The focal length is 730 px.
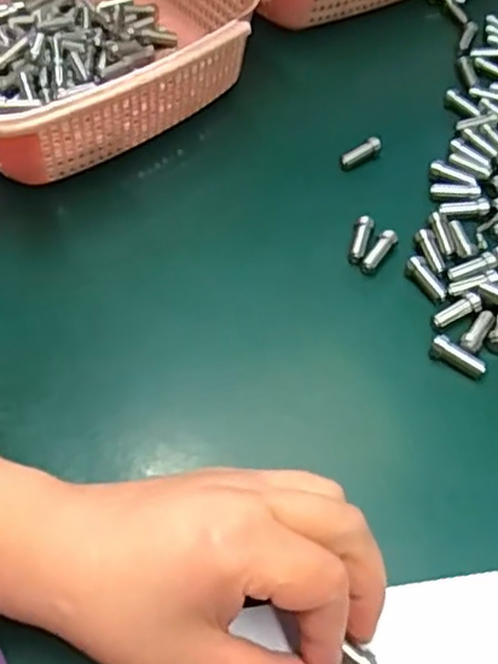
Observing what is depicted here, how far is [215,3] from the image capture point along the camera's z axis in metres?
0.478

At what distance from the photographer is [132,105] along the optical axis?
0.393 meters

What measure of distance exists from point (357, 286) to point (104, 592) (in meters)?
0.204

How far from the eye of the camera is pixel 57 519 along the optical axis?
0.261 m

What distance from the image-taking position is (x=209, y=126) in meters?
0.455

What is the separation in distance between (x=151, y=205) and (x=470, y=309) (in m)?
0.185

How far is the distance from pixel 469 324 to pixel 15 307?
231 mm

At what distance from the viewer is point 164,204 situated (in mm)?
414

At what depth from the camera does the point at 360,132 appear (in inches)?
17.17

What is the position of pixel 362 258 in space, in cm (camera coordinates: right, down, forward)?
(6.0, -3.9, 38.3)

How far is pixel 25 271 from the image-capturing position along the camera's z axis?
390 mm

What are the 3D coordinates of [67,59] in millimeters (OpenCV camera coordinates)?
(-115, -173, 447)

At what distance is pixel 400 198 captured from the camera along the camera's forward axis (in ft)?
1.331

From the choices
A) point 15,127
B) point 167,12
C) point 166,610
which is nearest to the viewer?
point 166,610

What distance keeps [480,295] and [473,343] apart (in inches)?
1.17

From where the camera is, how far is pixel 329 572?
252mm

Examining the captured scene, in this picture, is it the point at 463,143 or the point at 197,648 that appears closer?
the point at 197,648

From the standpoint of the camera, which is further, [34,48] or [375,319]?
[34,48]

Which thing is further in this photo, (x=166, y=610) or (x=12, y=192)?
(x=12, y=192)

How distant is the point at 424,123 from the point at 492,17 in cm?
11.6

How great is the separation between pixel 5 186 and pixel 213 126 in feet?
0.439

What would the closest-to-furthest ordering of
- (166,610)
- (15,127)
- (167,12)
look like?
1. (166,610)
2. (15,127)
3. (167,12)

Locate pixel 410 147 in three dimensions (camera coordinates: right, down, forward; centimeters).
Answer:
(9.6, -11.0, 42.7)
